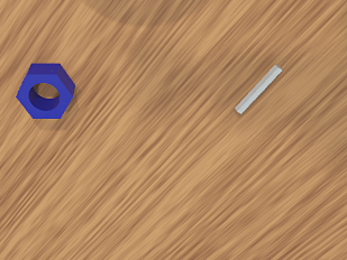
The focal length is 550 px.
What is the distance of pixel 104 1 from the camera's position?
1.109 feet

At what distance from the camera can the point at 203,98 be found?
37.6 cm

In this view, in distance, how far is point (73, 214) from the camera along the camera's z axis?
1.392ft

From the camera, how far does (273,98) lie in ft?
1.244

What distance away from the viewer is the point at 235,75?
0.369 metres

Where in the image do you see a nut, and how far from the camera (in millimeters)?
(40, 102), 362 millimeters
